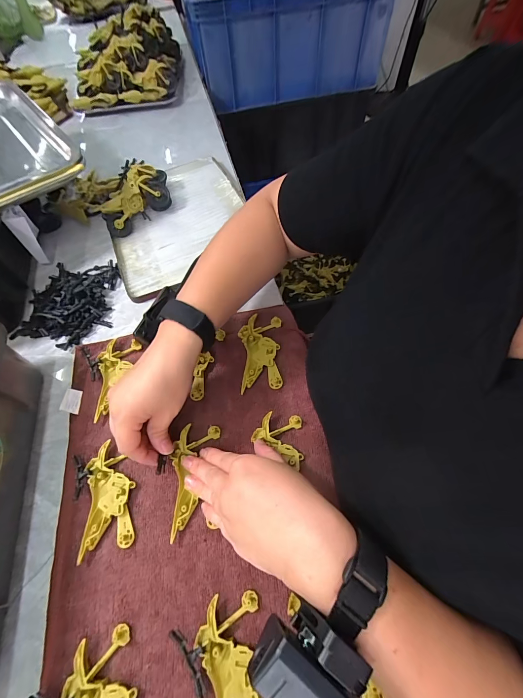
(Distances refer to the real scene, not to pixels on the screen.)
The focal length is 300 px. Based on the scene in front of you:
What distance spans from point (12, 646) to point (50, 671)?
0.045 metres

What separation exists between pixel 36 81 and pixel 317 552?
106.8cm

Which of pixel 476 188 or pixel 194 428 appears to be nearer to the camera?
pixel 476 188

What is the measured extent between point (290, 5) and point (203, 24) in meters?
0.231

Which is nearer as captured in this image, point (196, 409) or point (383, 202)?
point (383, 202)

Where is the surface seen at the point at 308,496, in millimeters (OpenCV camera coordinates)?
(33, 105, 215)

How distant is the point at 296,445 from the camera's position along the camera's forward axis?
32.8 centimetres

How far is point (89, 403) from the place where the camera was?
1.205 feet

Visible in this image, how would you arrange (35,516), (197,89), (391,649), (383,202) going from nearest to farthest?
1. (391,649)
2. (383,202)
3. (35,516)
4. (197,89)

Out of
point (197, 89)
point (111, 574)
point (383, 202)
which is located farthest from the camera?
point (197, 89)

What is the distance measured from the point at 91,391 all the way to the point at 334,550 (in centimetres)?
32.4

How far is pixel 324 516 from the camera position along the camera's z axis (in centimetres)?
20.3

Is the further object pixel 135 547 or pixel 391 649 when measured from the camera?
pixel 135 547

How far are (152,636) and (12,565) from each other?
0.155 meters

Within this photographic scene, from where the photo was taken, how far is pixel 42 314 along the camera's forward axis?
0.411 metres

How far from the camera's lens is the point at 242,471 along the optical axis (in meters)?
0.243

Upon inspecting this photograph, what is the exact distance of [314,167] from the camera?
12.51 inches

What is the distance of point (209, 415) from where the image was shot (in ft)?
1.152

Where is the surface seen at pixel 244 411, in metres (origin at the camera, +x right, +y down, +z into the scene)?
(-0.019, 0.072, 0.350)

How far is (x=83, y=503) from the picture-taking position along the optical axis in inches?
12.34

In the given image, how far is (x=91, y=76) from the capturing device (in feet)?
2.221

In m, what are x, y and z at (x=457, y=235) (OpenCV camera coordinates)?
(0.126, -0.073, 0.196)

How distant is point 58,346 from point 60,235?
24.9 centimetres
